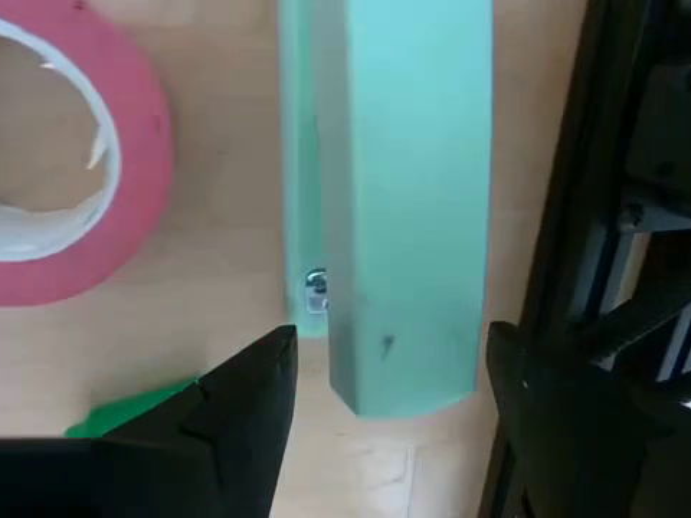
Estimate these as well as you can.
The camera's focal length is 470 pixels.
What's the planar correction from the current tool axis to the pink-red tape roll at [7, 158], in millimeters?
Left by 84 mm; up by 42 mm
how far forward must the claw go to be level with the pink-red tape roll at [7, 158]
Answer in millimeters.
5 mm
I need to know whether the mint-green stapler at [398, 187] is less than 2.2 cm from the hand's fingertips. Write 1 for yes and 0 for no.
0
